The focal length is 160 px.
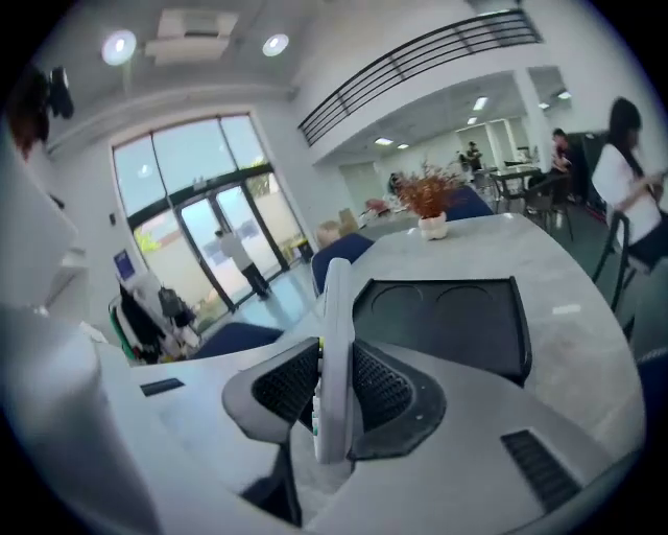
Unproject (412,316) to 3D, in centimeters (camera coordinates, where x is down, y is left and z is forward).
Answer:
(7.3, -10.4, 19.4)

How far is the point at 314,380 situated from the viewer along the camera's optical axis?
83 millimetres

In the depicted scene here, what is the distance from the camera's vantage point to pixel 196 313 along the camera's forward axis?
2.80 meters

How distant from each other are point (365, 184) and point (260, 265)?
15.290 ft

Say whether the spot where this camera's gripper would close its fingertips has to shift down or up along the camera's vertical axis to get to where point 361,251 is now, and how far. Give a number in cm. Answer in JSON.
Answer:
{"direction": "up", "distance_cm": 10.4}

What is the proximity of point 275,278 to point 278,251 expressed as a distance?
2.348 ft

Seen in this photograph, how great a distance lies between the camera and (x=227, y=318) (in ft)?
9.94

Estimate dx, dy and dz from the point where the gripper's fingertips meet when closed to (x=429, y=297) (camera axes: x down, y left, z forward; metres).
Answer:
(-0.002, -0.144, 0.100)

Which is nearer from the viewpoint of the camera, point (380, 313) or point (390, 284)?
point (380, 313)

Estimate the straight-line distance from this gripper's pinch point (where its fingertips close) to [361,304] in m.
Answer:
0.16

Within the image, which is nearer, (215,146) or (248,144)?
(215,146)

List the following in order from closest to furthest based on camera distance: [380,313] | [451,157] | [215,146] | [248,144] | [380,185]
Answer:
[380,313] → [215,146] → [248,144] → [451,157] → [380,185]

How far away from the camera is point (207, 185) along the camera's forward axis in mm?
2677

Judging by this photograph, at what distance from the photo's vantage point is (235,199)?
3202mm

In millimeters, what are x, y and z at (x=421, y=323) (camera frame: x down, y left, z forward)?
(77, -108, 178)

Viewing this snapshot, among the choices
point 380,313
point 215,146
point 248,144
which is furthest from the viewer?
point 248,144

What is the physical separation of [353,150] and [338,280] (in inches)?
216.58

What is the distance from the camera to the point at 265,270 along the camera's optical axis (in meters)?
3.73

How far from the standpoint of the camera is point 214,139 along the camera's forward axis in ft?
8.82

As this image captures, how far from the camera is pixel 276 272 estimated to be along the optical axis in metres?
3.92

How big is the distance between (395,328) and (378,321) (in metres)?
0.03

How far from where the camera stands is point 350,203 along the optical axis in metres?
5.11

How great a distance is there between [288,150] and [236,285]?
3737 mm

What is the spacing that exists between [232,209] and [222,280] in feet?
5.41

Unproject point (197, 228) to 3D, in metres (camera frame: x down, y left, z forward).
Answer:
(-0.741, 2.994, 2.748)

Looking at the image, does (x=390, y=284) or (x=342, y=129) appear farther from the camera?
(x=342, y=129)

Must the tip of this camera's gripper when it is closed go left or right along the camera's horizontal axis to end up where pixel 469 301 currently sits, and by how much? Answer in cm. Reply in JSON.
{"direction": "right", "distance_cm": 17.9}
